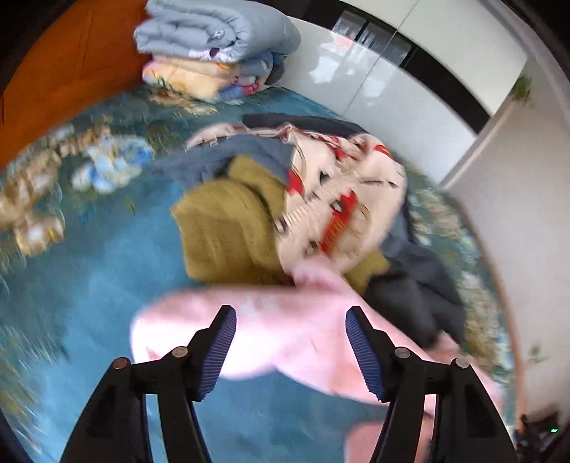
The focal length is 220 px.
(1) Could you figure out which of the spot at (145, 323) and the spot at (242, 281) is farther away?
Solution: The spot at (242, 281).
(2) Determine whether the spot at (440, 281) is located at a distance greater than 90 centimetres from the camera.
Solution: No.
(3) What's the depth to the spot at (112, 315)? Roughly is fine. Spell it out.
Solution: Eighteen centimetres.
(4) Which is nearer in depth, the spot at (288, 109) or the spot at (158, 195)?
Solution: The spot at (158, 195).
(5) Give me the range from the camera to the spot at (279, 102). Roughly is fine. Spell it out.
Solution: Seventy-five centimetres.
